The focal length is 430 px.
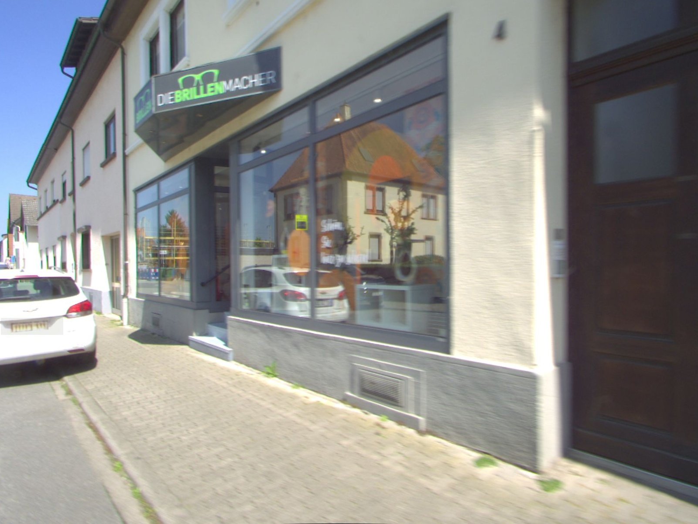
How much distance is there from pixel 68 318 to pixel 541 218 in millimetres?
6020

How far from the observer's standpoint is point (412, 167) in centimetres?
472

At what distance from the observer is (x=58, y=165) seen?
2185 cm

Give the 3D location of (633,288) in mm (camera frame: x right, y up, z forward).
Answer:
(1859, -168, 2860)

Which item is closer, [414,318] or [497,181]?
[497,181]

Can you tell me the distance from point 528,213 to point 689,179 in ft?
2.88

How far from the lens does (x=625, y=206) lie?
2.89 metres

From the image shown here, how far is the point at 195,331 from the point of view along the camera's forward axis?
740cm

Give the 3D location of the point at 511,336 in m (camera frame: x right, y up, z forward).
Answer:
(1.13, -0.50, 3.04)

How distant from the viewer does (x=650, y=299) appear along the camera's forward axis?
2.79 metres

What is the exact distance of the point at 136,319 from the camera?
10.3m

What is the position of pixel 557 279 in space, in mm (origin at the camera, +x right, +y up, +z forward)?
(1424, -114, 2977)

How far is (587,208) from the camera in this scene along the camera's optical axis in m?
3.06

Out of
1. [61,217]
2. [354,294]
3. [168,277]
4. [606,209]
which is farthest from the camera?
[61,217]

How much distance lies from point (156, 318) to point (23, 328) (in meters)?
3.36

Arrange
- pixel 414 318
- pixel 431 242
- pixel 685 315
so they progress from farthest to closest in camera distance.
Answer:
pixel 431 242, pixel 414 318, pixel 685 315

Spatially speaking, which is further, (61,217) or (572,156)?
(61,217)

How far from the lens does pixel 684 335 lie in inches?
103

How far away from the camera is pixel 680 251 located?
8.76ft

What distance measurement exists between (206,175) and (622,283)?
6.58 meters

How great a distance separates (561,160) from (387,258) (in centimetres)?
196

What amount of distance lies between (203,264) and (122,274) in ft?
18.1

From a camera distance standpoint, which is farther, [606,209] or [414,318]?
[414,318]
